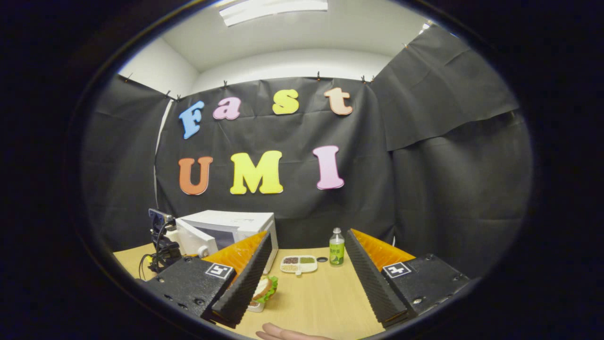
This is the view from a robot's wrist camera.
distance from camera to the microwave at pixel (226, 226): 49 centimetres
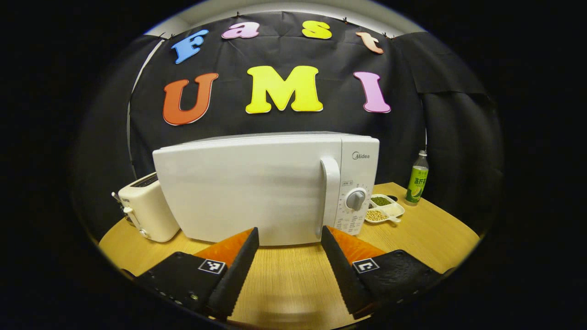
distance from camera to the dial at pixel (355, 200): 23 centimetres
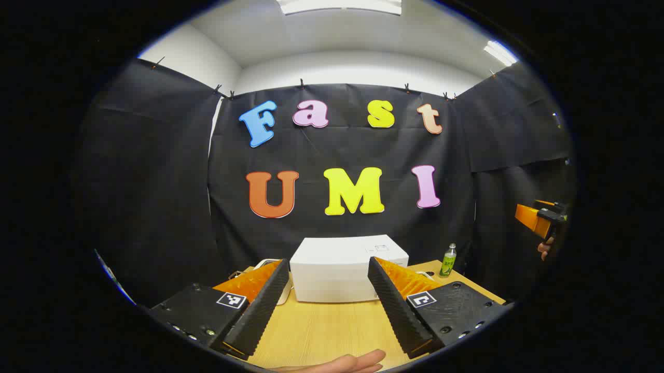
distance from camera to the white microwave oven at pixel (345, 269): 48 centimetres
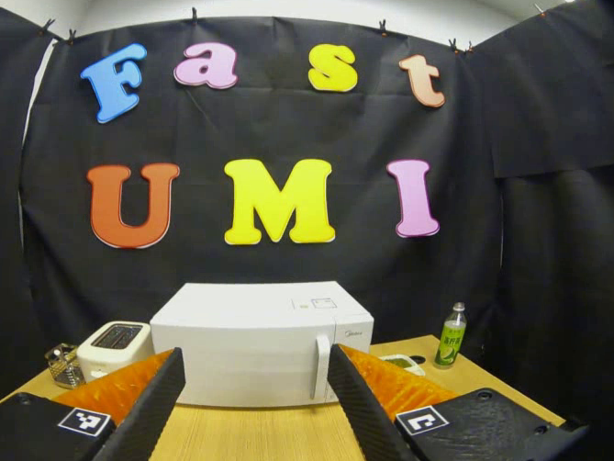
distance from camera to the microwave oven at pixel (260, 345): 47 centimetres
